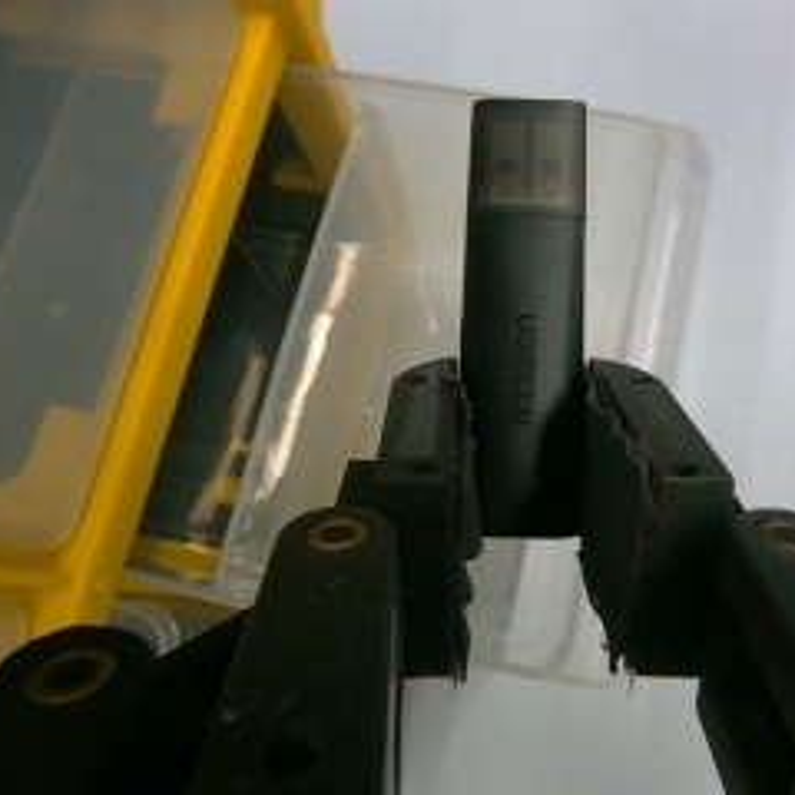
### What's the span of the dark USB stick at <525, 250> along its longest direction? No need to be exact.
approx. 5 cm

